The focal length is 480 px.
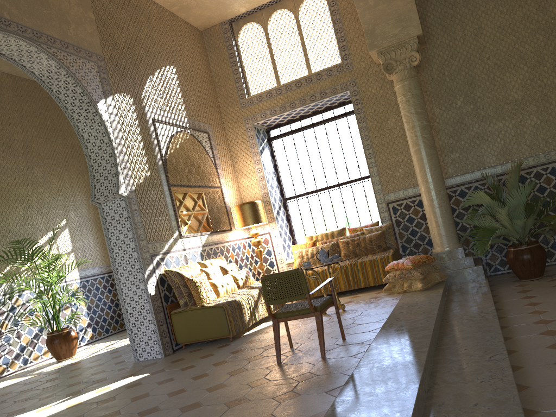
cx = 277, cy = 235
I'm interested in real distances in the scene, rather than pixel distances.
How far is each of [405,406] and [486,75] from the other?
376 inches

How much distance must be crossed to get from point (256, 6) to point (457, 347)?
10781 mm

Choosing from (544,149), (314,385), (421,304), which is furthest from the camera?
(544,149)

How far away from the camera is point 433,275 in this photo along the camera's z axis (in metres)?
9.95

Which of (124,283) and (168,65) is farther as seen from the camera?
(168,65)

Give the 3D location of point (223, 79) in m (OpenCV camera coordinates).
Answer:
(-1.53, -4.41, 13.60)

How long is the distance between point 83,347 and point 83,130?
7.09 metres

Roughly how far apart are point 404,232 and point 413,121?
2.78 meters

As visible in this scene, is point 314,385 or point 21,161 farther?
point 21,161

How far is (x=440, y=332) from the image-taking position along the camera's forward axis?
6.88 metres

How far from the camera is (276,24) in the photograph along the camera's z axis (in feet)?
43.3

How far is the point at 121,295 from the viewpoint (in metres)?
9.19

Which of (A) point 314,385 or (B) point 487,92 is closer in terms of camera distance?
(A) point 314,385

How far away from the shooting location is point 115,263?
9215 millimetres

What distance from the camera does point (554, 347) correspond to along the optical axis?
5695 millimetres

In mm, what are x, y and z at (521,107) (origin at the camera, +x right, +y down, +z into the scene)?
(5550, -2920, 10957)

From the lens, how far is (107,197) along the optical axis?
897 cm

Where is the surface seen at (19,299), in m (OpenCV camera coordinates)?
(-6.59, 1.63, 12.24)

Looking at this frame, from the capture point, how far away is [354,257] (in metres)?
11.8

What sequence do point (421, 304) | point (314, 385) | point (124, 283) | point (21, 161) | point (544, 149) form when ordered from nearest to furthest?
point (314, 385) < point (421, 304) < point (124, 283) < point (544, 149) < point (21, 161)

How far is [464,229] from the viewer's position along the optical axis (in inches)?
456

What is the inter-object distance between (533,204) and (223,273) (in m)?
6.74

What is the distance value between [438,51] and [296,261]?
6.16 m
